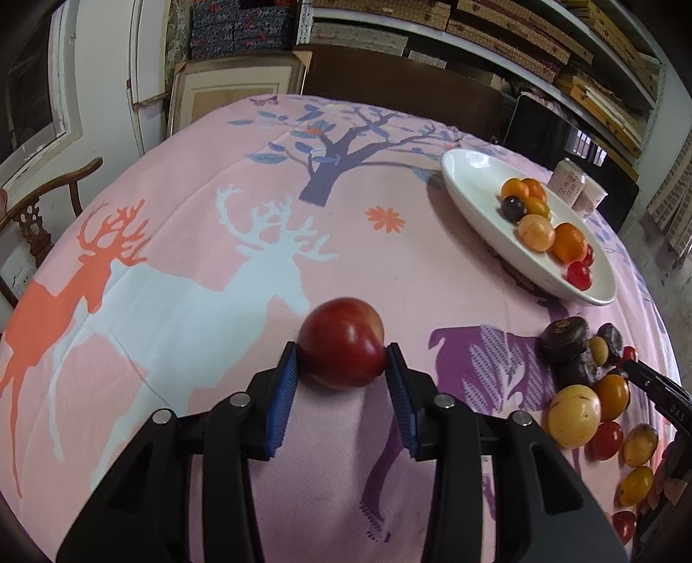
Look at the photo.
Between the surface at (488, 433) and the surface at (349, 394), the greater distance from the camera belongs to the surface at (349, 394).
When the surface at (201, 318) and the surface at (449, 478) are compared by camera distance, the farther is the surface at (201, 318).
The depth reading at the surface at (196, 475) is 7.7cm.
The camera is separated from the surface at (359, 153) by 28.4cm.
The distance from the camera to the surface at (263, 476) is 8.7cm.
